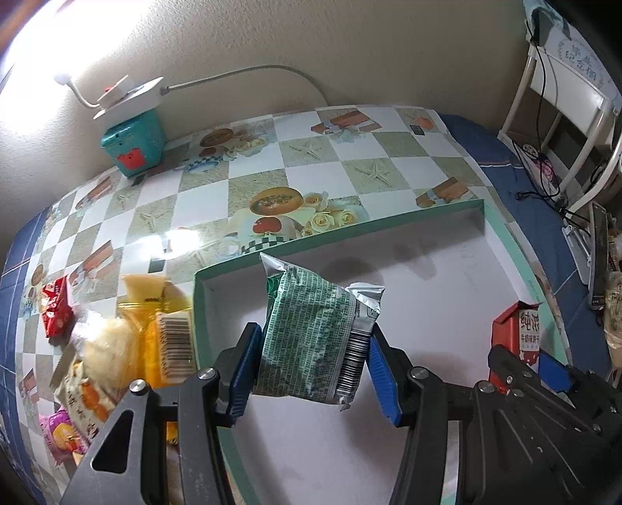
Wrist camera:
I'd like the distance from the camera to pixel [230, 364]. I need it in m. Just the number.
0.080
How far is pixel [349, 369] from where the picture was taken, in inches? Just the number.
4.0
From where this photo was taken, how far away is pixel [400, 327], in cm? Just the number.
17.2
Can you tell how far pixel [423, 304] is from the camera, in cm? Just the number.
18.0
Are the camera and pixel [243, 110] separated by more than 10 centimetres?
yes
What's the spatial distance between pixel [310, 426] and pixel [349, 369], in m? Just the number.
0.076
